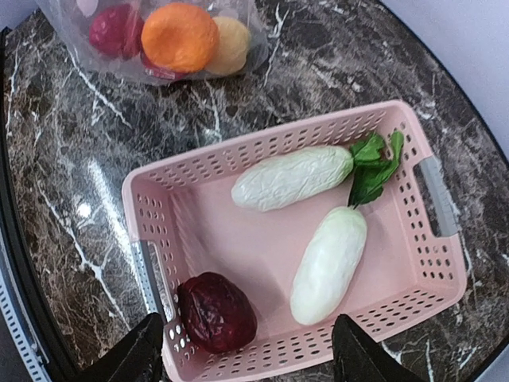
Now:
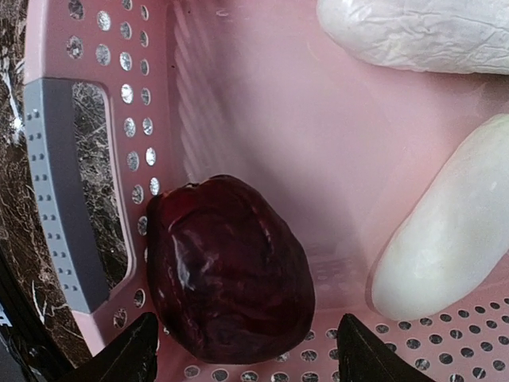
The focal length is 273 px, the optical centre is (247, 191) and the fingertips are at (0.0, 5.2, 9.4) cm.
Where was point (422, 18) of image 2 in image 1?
[270, 189]
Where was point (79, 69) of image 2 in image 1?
[147, 236]
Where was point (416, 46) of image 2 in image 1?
[272, 201]
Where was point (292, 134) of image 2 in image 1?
[235, 250]
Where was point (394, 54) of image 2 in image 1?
[264, 207]
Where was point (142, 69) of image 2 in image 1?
[164, 231]
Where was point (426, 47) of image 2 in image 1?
[277, 199]
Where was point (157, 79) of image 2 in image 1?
[170, 234]
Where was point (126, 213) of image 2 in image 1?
[169, 292]
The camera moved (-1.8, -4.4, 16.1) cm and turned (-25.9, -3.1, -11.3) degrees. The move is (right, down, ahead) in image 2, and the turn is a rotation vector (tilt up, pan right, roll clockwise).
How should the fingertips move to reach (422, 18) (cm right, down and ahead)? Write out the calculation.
Same point in image 1: (270, 189)
Lens distortion: too large to triangulate
Depth ≈ 7.4 cm
Right of the camera ≈ 6.6 cm
Down from the camera ≈ -6.5 cm
Offset = (right, down, depth) - fingertips = (6.6, -6.5, 7.4) - (0.0, 5.2, 9.4) = (6.6, -11.7, -2.0) cm
Between the fingers? no
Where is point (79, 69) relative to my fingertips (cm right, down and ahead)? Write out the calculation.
Same point in image 1: (147, 236)
Lens distortion: too large to triangulate
Depth ≈ 7.4 cm
Right of the camera ≈ -5.7 cm
Down from the camera ≈ -4.1 cm
Offset = (right, down, depth) - fingertips = (-5.7, -4.1, 7.4) - (0.0, 5.2, 9.4) = (-5.7, -9.3, -2.0) cm
Between the fingers? no
